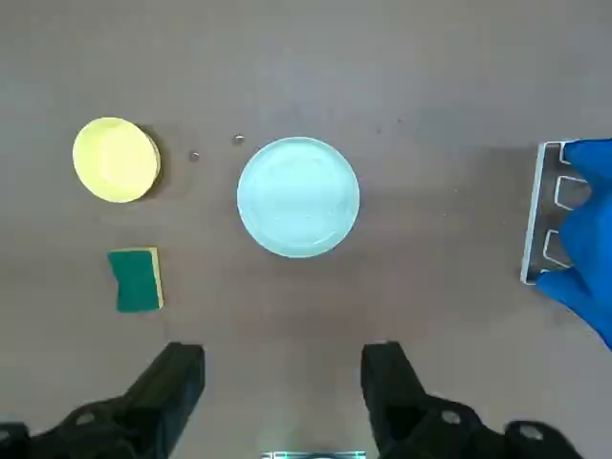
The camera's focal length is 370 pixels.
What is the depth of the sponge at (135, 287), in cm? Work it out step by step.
Actual size ≈ 10.7 cm
Opposite edges: (131, 248), (139, 312)
Apparent size = √((139 − 131)² + (312 − 248)²) = 64 px
Distance = focal length × actual size / apparent size = 370 × 10.7 / 64 = 61.9 cm
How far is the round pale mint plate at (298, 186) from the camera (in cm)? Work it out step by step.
Actual size ≈ 18.3 cm
Opposite edges: (237, 197), (359, 197)
Apparent size = 359 − 237 = 122 px
Distance = focal length × actual size / apparent size = 370 × 18.3 / 122 = 55.5 cm
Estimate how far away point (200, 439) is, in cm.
69.2
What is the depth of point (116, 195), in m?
0.545
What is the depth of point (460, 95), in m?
0.535
